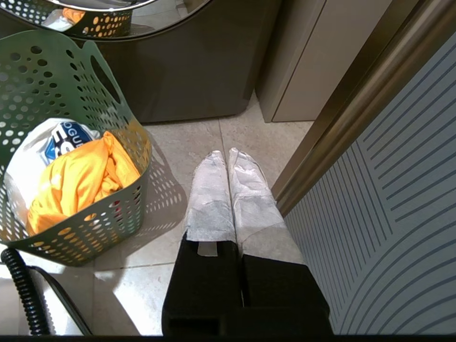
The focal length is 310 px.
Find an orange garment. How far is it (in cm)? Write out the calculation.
Position in the image: (92, 171)
Edges: (31, 204), (127, 153)
Size in the image = sqrt((127 - 31)^2 + (204 - 153)^2) = 109 px
True size: about 21.4 cm
Depth = focal length * true size / size in the image = 310 * 21.4 / 109 = 60.9 cm
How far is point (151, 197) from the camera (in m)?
0.772
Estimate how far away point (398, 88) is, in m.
0.303
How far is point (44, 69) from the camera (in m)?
0.635
